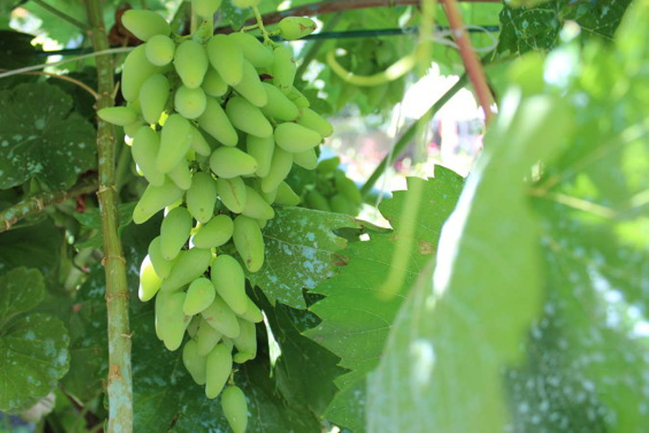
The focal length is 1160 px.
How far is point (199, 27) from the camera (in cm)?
48.5
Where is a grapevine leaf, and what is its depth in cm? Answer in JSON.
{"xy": [29, 138], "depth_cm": 70.2}
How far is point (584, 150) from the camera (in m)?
0.365
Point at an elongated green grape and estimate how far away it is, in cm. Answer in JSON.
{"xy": [229, 283], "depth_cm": 49.9}
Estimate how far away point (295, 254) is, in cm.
56.7
